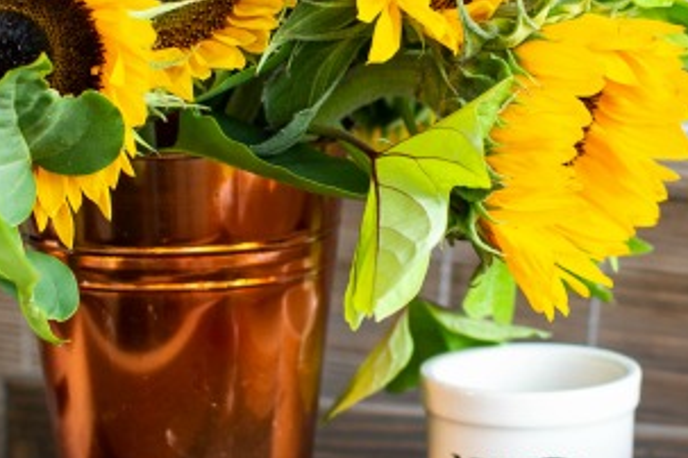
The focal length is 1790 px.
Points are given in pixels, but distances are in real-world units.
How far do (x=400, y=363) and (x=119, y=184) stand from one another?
0.61 feet

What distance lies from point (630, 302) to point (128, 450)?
353 mm

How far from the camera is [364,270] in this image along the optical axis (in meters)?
0.66

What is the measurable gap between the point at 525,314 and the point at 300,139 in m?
0.34

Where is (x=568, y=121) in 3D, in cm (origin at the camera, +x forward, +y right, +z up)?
(66, 8, 4)

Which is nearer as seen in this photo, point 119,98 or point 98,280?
point 119,98

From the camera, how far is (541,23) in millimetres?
661

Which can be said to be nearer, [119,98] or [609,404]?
[119,98]

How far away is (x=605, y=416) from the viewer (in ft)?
2.52

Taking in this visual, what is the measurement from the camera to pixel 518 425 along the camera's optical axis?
0.76m

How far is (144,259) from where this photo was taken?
73 cm

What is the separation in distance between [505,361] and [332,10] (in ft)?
0.69

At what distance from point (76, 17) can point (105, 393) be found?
203 millimetres

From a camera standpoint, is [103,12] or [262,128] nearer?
[103,12]

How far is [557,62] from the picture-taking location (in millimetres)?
660

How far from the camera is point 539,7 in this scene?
2.21 feet

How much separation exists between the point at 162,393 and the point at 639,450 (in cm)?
27

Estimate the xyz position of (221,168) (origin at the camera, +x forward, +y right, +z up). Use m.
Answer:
(0.71, -0.05, 0.02)

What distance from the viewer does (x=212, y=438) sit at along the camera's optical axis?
759 mm

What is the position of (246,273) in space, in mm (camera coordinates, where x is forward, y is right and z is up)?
(738, -40, -18)

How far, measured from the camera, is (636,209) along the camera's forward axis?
69 centimetres
